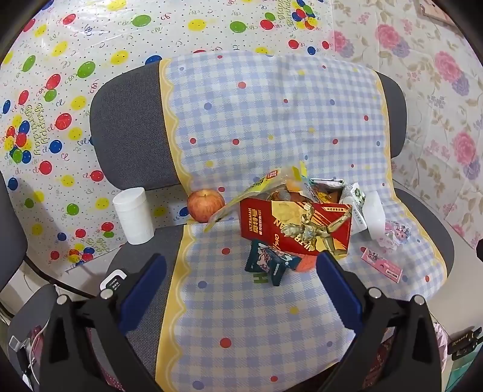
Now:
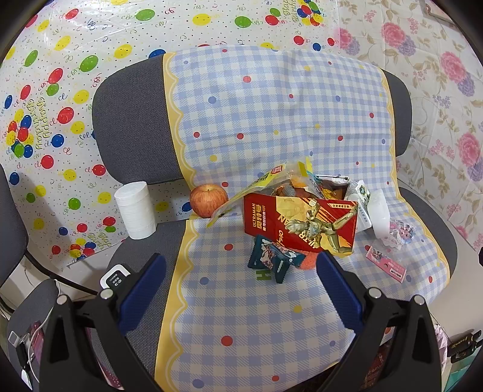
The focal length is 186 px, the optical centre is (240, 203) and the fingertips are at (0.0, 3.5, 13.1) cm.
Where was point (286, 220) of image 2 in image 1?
[282, 224]
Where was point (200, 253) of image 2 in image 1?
[198, 257]
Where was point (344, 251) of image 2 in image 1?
[339, 253]
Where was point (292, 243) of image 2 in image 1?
[288, 246]
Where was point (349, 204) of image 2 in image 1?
[343, 208]
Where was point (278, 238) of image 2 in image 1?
[274, 241]
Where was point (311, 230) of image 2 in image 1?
[306, 233]
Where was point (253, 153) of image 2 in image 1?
[248, 159]
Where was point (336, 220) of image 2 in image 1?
[330, 223]
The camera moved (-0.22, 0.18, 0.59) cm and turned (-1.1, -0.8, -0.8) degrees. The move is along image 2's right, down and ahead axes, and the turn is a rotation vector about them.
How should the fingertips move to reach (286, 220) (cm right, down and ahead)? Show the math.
Match in image 1: (282, 224)
Lens distortion: small
Without the rotation = (282, 224) rotated by (1.1, 0.8, 0.8) degrees = (284, 221)
Parallax in x = 284 − 286 = -2 px, too small to triangulate
Depth ≈ 26.6 cm
Right of the camera = (x − centre x) × depth ÷ focal length = (286 − 240) × 26.6 ÷ 186 = 6.6 cm
Down from the camera = (y − centre y) × depth ÷ focal length = (220 − 203) × 26.6 ÷ 186 = 2.4 cm
From the fingertips = (right, down, depth) − fingertips = (6.6, 2.4, 26.6) − (0.0, 3.5, 13.1) = (6.6, -1.1, 13.5) cm
Would the fingertips close on that exact spot? no
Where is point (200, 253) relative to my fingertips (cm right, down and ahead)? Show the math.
Match in image 1: (198, 257)
Lens distortion: small
Without the rotation = (198, 257) rotated by (1.1, 0.8, 0.8) degrees = (200, 252)
Parallax in y = 252 − 253 = -1 px, too small to triangulate
Depth ≈ 32.0 cm
Right of the camera ≈ -7.2 cm
Down from the camera ≈ 9.0 cm
From the fingertips = (right, down, depth) − fingertips = (-7.2, 9.0, 32.0) − (0.0, 3.5, 13.1) = (-7.2, 5.5, 18.9) cm
Would the fingertips close on that exact spot? no
